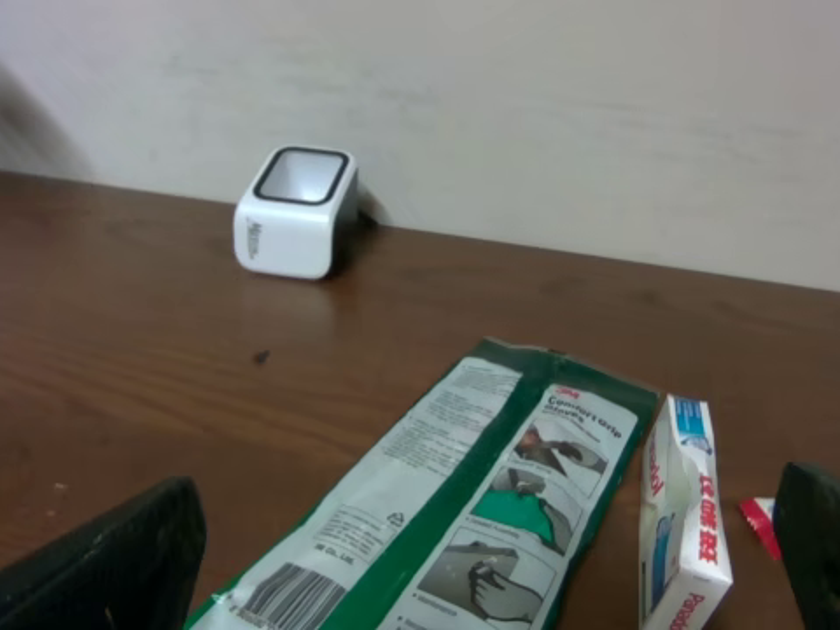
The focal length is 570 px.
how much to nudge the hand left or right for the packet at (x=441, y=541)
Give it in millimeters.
18 mm to the left
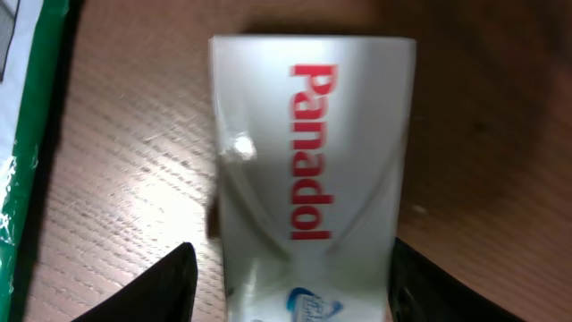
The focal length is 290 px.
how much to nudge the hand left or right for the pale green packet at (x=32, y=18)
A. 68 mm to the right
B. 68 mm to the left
B
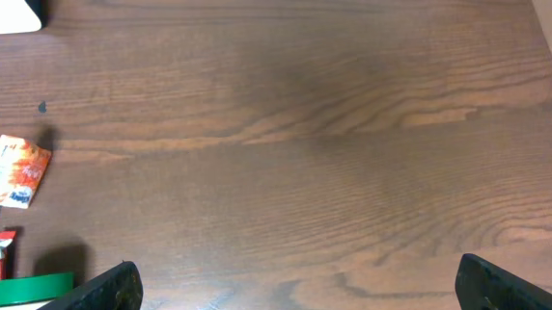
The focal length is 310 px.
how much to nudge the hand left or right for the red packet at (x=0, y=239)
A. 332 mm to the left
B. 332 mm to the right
A
